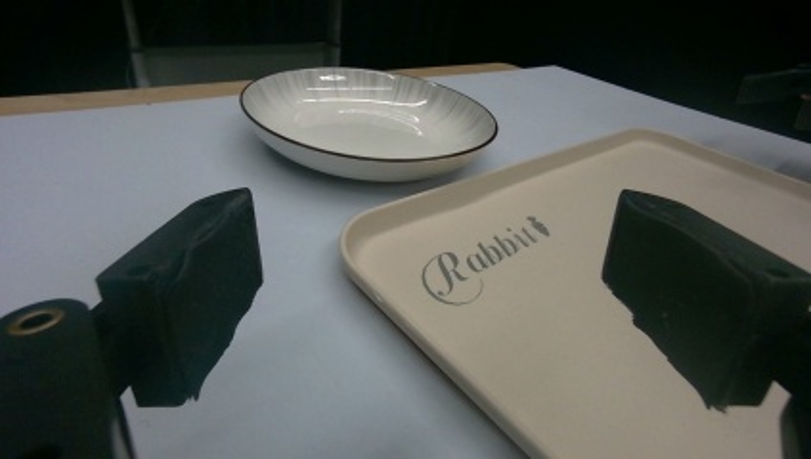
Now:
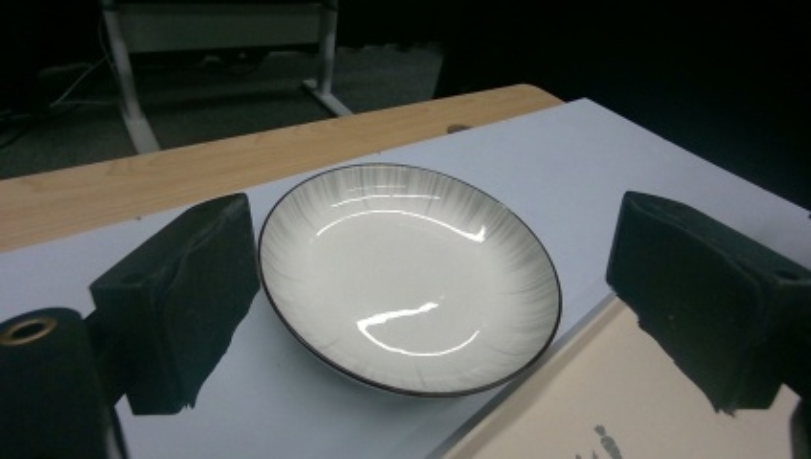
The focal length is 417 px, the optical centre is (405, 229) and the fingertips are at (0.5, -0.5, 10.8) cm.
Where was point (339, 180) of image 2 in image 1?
[315, 75]
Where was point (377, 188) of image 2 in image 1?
[350, 87]
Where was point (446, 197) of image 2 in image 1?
[415, 96]
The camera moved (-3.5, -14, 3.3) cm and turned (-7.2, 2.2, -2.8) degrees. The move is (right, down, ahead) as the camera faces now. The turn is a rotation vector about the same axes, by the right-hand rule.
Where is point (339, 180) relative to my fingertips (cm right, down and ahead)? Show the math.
Match in image 1: (315, 75)
Lens distortion: small
Corrected for the turn = (315, 75) rotated by (7.2, -2.2, 2.8) degrees = (302, 5)
Disparity in y = 5 - 180 = -175 px
Pixels from centre = 5 - 229 = -224 px
Depth = (focal length * move down - pixels from centre * move ahead) / disparity = (417 * (-14) - (-224) * 3.3) / (-175) = (-5838 - (-739.2)) / (-175) = -5098.8 / (-175) = 29.1 cm
Right of the camera = (x - centre x) * depth / focal length = (339 - 405) * 29.1 / 417 = -4.6 cm
Down from the camera = (y - centre y) * depth / focal length = (180 - 229) * 29.1 / 417 = -3.4 cm
Offset = (right, down, depth) - fingertips = (-4.6, -3.4, 29.1) - (0.5, -0.5, 10.8) = (-5.1, -2.9, 18.3) cm
Between the fingers? no
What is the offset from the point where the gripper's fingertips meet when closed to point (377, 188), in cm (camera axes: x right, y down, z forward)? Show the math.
Match in image 1: (350, 87)
Lens distortion: small
Corrected for the turn = (350, 87) rotated by (7.2, -2.2, 2.8) degrees = (339, 21)
Disparity in y = 21 - 188 = -167 px
Pixels from centre = 21 - 229 = -208 px
Depth = (focal length * move down - pixels from centre * move ahead) / disparity = (417 * (-14) - (-208) * 3.3) / (-167) = (-5838 - (-686.4)) / (-167) = -5151.6 / (-167) = 30.8 cm
Right of the camera = (x - centre x) * depth / focal length = (377 - 405) * 30.8 / 417 = -2.1 cm
Down from the camera = (y - centre y) * depth / focal length = (188 - 229) * 30.8 / 417 = -3.0 cm
Offset = (right, down, depth) - fingertips = (-2.1, -3.0, 30.8) - (0.5, -0.5, 10.8) = (-2.6, -2.5, 20.0) cm
Between the fingers? no
